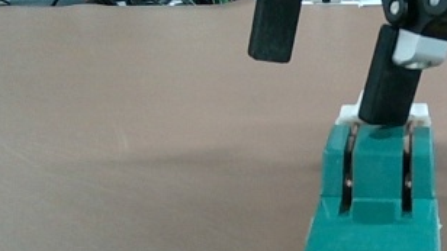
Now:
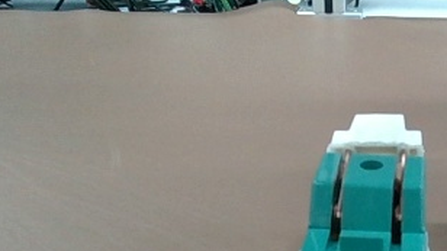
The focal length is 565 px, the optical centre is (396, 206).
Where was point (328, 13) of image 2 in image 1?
[326, 2]
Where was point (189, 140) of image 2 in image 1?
[194, 124]
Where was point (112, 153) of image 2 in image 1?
[118, 138]
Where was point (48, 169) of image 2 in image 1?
[56, 154]
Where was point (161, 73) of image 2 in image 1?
[163, 62]
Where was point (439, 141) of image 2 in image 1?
[442, 118]
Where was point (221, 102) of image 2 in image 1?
[224, 88]
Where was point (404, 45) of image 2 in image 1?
hidden
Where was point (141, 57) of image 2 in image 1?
[141, 48]
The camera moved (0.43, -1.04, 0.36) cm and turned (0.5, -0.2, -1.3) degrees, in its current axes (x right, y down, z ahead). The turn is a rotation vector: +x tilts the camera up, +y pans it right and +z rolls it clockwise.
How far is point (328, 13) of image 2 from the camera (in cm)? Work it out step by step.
Match in image 1: (326, 2)
Lens distortion: small
With the camera's turn undone = (326, 2) rotated by (-0.5, 0.2, 1.3) degrees = (333, 6)
Shift in y = 6 − 13 = -7 px, too small to triangulate
Depth by eye ≈ 69.3 cm
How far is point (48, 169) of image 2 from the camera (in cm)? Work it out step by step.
Match in image 1: (56, 154)
Lens distortion: small
With the camera's turn undone = (56, 154) rotated by (-0.5, 0.2, 1.3) degrees = (60, 151)
Shift in y = 151 − 169 = -18 px
Pixels from centre = 151 − 206 = -55 px
Depth = (focal length × move down − pixels from centre × move ahead) ÷ shift = (565 × (-1.04) − (-55) × 0.36) ÷ (-18) = (-587.6 − (-19.8)) ÷ (-18) = -567.8 ÷ (-18) = 31.5 cm
